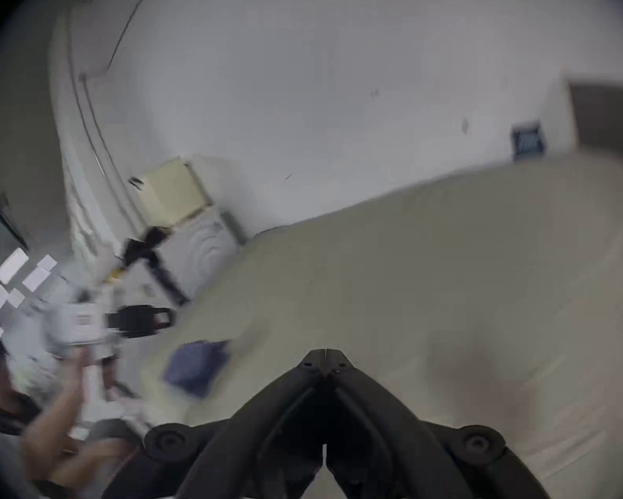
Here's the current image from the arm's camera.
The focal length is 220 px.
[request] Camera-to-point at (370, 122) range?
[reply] Somewhere near 93.1 cm.
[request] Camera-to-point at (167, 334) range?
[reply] Somewhere near 84.6 cm.
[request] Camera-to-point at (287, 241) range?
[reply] Somewhere near 112.7 cm.
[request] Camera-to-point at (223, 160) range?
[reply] Somewhere near 139.3 cm.
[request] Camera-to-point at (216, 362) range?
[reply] Somewhere near 52.4 cm.
